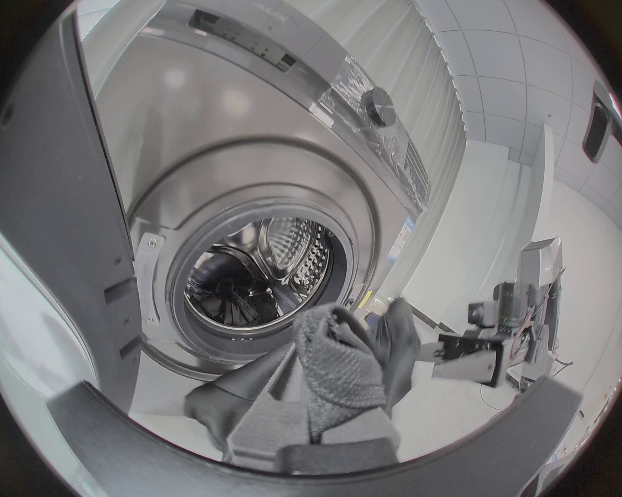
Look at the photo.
Find the distance between the spot at pixel x=296, y=109 and the camera. Answer in cm. Return JSON.
=> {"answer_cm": 14.4}
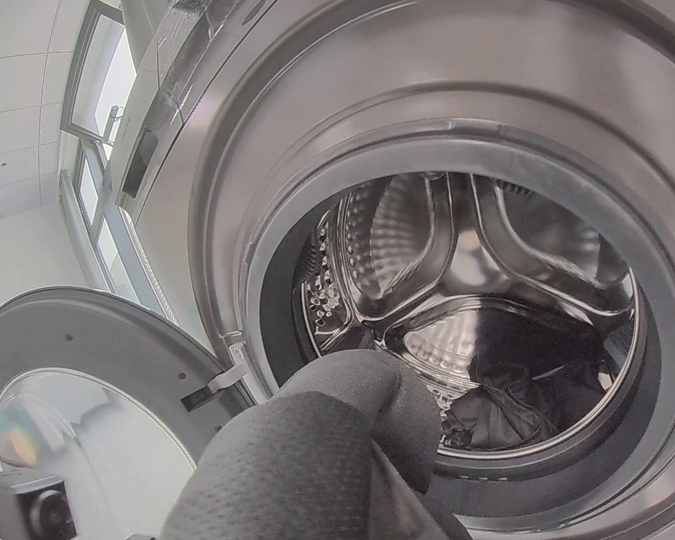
Find the distance between the spot at pixel x=95, y=165 and the camera. Answer in cm. Return JSON.
=> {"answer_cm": 201.1}
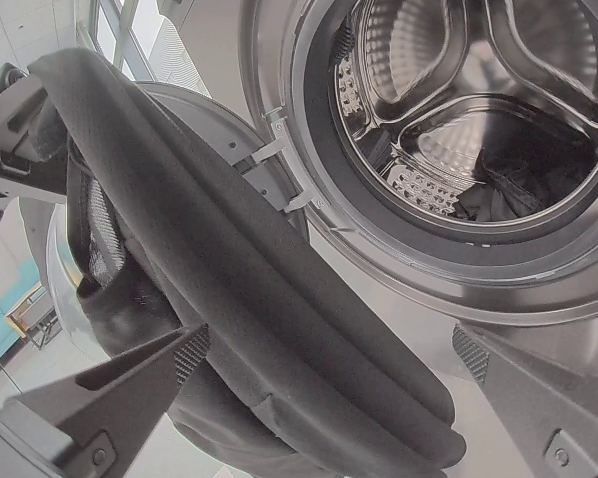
Find the distance between the spot at pixel x=442, y=189 and the camera. Answer in cm. Return JSON.
=> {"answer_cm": 48.0}
